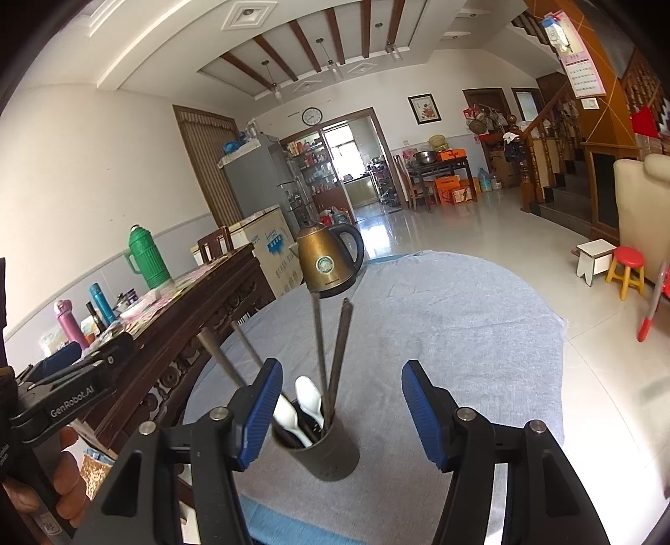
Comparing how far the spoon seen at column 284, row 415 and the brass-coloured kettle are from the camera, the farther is the brass-coloured kettle.
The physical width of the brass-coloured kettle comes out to 211 millimeters.
